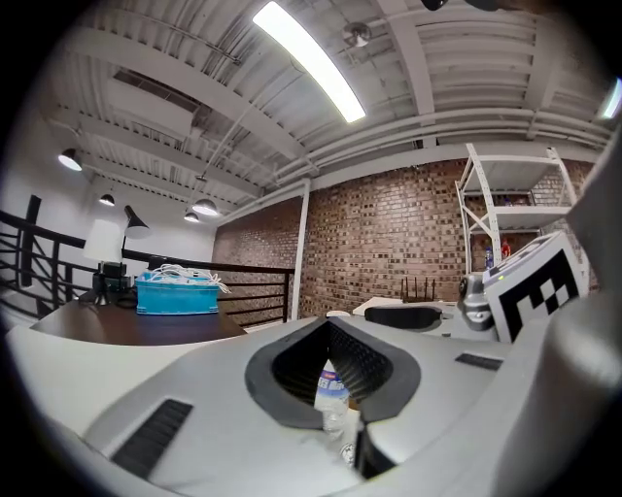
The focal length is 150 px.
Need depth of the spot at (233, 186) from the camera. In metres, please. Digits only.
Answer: 2.88
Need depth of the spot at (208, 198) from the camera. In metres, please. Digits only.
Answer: 3.67
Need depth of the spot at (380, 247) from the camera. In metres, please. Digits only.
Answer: 1.67
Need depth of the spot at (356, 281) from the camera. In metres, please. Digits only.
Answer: 1.76
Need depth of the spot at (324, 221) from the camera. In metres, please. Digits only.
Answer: 2.20
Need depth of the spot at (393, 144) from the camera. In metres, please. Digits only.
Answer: 1.44
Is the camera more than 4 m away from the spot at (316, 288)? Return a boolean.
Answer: False
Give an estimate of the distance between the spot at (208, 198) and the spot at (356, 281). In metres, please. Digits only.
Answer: 4.60
